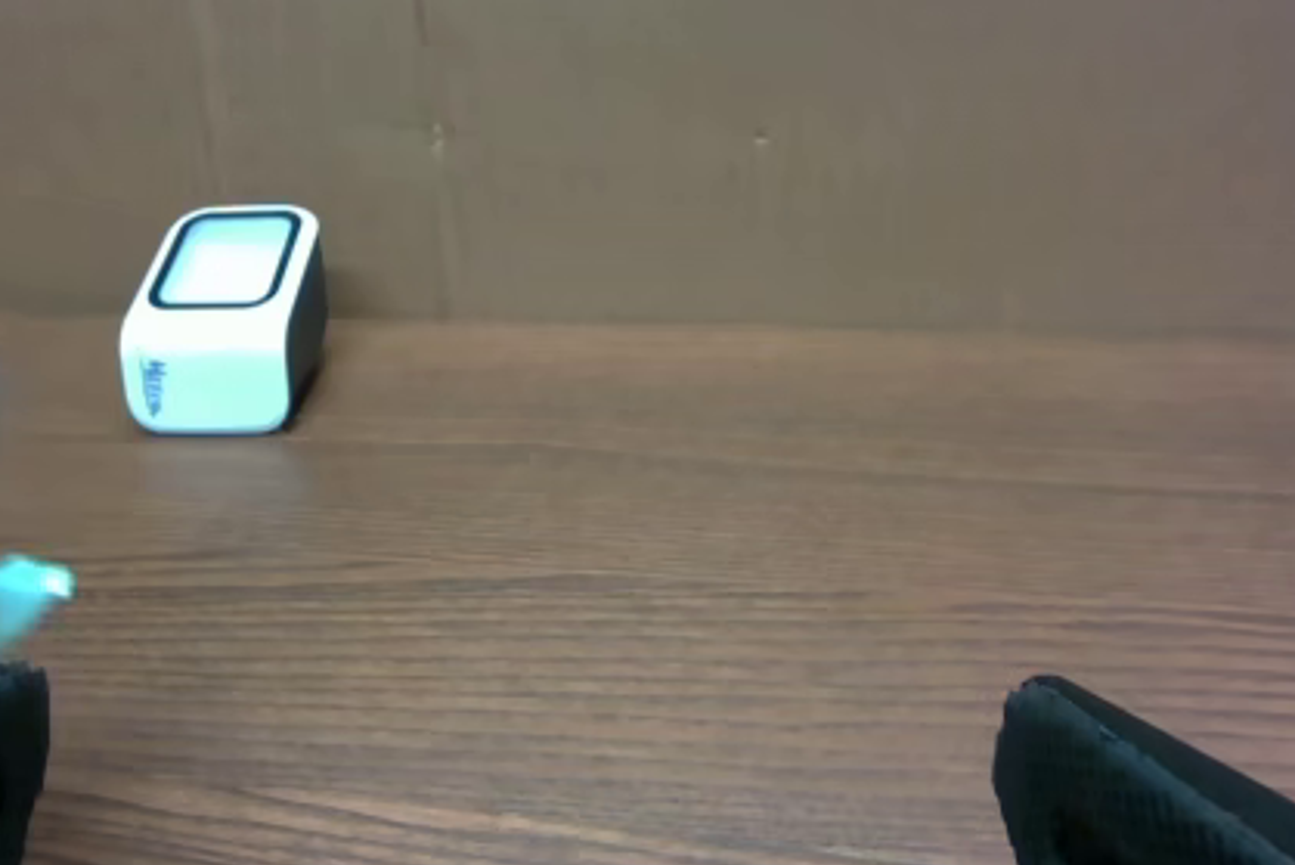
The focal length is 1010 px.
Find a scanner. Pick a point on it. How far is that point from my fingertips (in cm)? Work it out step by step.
Where the fingertips would meet: at (518, 722), depth: about 9.5 cm
Scanner: at (224, 314), depth: about 51.5 cm
Ahead = object depth - fingertip depth = 51.5 - 9.5 = 42.0 cm
Right of the fingertips: about -15.2 cm
Down from the fingertips: about -5.4 cm
Total distance = sqrt(ahead^2 + right^2 + down^2) = sqrt(42.0^2 + (-15.2)^2 + (-5.4)^2) = 45.0 cm
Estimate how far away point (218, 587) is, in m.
0.413
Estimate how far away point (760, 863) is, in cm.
28.5
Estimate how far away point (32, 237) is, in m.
0.691
